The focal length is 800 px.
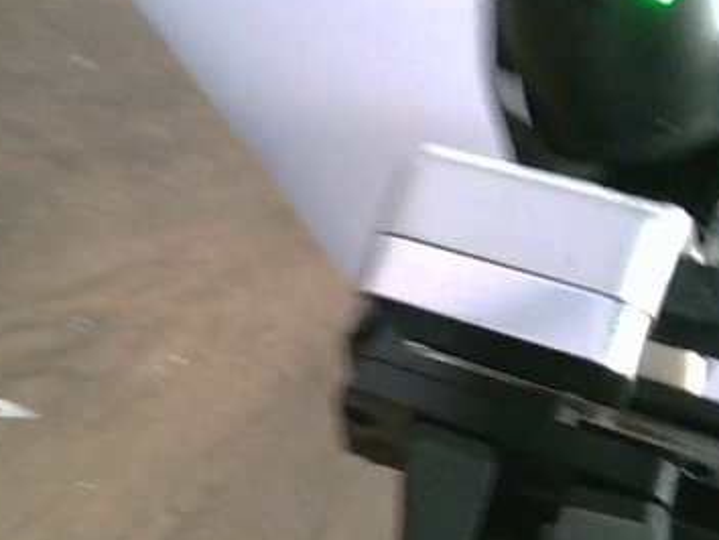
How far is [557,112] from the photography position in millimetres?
191

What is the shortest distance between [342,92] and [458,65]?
4.22 inches

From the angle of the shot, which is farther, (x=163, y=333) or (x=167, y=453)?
(x=163, y=333)

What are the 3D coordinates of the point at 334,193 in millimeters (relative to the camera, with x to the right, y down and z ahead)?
(-24, -71, 764)

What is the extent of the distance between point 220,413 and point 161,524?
0.324 feet

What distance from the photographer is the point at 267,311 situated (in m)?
0.577

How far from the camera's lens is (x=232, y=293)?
0.556 metres

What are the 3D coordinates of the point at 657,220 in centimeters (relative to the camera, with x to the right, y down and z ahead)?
(4.1, -0.7, 11.1)

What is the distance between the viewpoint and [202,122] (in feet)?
2.244

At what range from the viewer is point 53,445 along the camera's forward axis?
35.1 centimetres

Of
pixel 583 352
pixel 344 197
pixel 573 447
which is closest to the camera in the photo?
pixel 583 352

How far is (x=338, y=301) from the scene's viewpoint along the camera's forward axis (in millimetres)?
687

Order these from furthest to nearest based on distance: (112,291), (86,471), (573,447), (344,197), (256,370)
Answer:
(344,197) > (256,370) > (112,291) > (86,471) > (573,447)

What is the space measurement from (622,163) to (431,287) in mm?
96

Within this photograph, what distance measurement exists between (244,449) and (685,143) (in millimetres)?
336

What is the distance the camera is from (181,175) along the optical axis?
1.967 feet

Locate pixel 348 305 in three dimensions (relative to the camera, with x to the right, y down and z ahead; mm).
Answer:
(-10, 32, 697)

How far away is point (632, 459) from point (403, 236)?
7.5 cm

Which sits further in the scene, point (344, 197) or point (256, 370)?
point (344, 197)

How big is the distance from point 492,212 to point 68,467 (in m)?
0.294

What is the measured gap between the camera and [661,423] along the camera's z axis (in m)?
0.166

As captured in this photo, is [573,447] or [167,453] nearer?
[573,447]

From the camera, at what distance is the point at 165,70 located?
2.259ft
